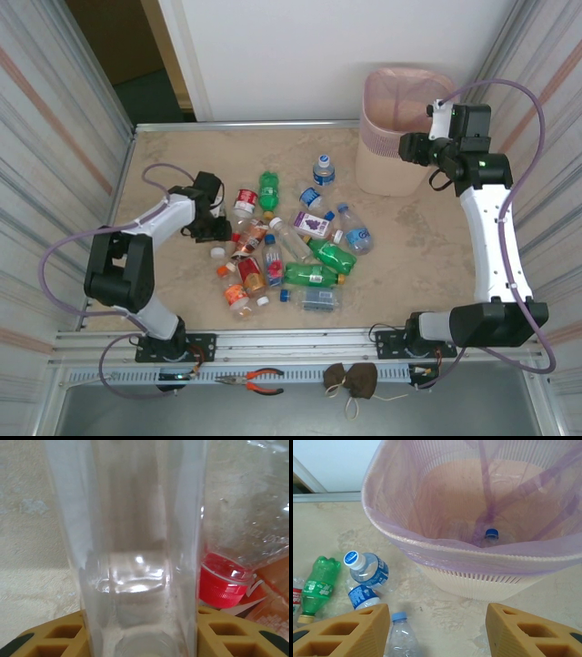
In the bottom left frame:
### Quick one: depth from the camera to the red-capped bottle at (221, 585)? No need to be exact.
9 centimetres or so.

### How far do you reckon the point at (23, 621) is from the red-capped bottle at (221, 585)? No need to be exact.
That's roughly 14 centimetres.

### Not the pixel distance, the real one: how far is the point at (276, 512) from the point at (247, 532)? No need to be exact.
Estimated: 2 centimetres.

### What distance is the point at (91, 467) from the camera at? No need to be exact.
10 centimetres.

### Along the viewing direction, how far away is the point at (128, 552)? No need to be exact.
Estimated at 11 centimetres.

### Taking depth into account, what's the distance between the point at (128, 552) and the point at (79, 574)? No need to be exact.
They're about 4 centimetres apart.

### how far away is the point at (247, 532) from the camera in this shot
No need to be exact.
Roughly 12 centimetres.

